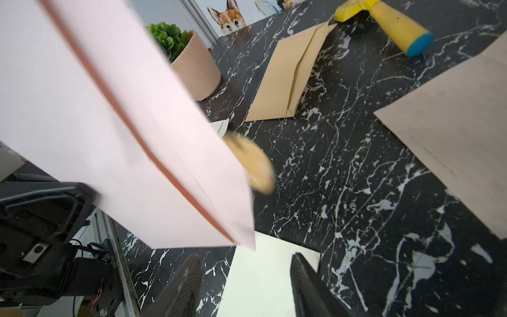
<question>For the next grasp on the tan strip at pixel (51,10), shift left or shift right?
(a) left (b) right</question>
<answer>a</answer>
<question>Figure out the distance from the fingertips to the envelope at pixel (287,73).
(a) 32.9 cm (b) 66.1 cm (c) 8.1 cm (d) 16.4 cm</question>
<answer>a</answer>
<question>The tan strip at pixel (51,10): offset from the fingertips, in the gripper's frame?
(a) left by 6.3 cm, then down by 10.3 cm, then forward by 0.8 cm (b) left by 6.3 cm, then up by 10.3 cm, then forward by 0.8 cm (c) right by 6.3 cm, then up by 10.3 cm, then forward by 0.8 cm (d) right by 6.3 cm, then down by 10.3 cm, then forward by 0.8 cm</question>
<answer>b</answer>
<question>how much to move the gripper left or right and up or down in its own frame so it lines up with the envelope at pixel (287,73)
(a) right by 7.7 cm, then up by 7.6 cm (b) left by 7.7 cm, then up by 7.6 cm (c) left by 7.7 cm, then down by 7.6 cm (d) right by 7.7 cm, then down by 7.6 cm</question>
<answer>a</answer>
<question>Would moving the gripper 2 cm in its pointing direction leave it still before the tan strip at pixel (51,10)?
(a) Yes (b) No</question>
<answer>b</answer>
